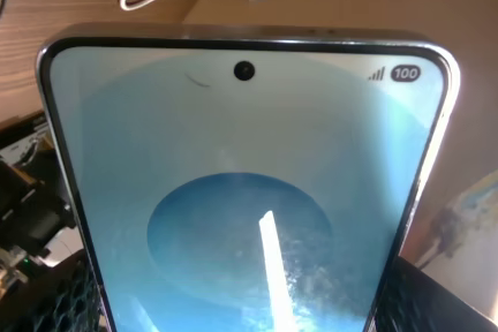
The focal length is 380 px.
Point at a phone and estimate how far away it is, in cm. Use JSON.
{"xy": [248, 135], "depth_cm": 6.7}
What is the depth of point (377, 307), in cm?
8.9
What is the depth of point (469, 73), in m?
0.81
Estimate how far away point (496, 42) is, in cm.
78.0
